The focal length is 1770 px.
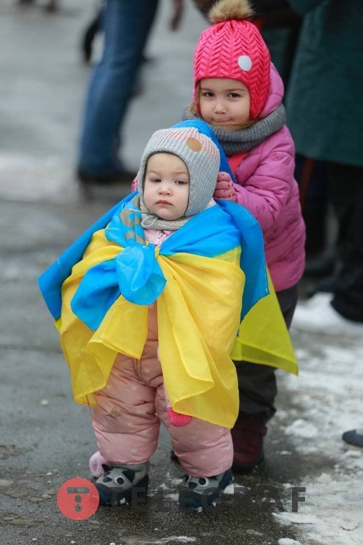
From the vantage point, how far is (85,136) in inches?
477

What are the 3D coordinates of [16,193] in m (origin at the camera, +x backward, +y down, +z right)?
(-12.16, -0.54, -1.13)

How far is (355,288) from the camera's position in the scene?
8.98 meters

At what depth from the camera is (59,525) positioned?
534 cm

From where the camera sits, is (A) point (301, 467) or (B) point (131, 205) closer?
(B) point (131, 205)

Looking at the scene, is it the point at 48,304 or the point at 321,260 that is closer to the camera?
the point at 48,304

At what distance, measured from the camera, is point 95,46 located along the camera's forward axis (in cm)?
2009

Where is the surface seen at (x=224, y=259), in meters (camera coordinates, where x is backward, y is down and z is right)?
(-5.18, -0.04, 0.12)

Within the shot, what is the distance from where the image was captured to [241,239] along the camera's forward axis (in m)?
5.32

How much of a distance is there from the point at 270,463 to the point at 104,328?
1.52m

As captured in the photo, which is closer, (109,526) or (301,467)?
(109,526)

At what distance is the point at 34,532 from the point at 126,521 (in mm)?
338

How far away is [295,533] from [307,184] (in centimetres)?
452

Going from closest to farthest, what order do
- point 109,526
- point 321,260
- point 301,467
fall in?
point 109,526, point 301,467, point 321,260

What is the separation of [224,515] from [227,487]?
15.0 inches

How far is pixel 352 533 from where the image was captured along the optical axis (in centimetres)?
545

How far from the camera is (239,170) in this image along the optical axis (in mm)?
5738

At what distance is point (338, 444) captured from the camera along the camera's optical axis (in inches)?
265

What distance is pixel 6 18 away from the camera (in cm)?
2294

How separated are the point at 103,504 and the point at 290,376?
8.08 feet

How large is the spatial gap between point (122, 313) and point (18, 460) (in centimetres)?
117

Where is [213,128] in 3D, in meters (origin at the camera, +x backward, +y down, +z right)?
(-5.66, -0.46, 0.10)

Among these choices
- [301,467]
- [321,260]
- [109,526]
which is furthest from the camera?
[321,260]
